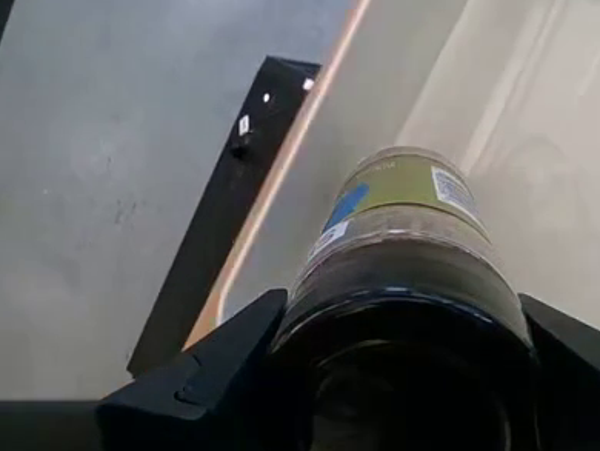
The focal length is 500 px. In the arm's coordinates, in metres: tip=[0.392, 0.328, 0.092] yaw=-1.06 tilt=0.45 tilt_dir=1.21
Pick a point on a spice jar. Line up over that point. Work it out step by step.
Spice jar: at (405, 277)
Going straight down, the gripper lands at: (383, 316)
Error right in the picture ≈ 0.010 m
Error up in the picture ≈ 0.012 m
Picture right, in the arm's axes = (cos(yaw), sin(yaw)) = (cos(-1.06), sin(-1.06)) = (0.489, -0.872)
Picture up, in the arm's axes = (-sin(yaw), cos(yaw)) = (0.872, 0.489)
Move = error right × picture right + error up × picture up = 0.010 × (0.489, -0.872) + 0.012 × (0.872, 0.489) = (0.015, -0.003) m
Goal = tip + move = (0.392, 0.328) + (0.015, -0.003) = (0.407, 0.325) m
Length of the move = √(0.015² + (-0.003)²) = 0.015 m
Lined up already (within 0.02 m)? 0.015 < 0.02, so yes
